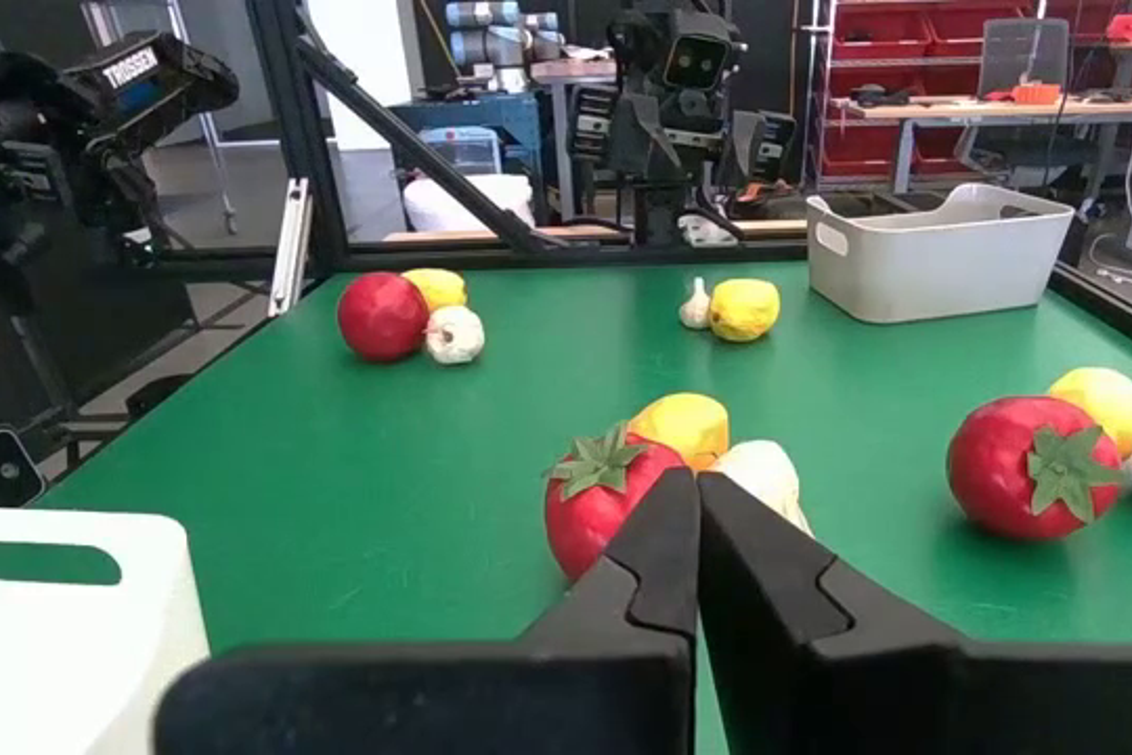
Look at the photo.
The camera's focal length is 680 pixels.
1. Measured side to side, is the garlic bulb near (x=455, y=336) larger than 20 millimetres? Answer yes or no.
Yes.
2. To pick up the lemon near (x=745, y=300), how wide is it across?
Approx. 54 millimetres.
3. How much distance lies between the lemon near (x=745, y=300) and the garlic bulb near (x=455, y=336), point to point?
Approx. 220 millimetres.
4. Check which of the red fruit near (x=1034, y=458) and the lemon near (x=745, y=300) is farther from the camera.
The lemon.
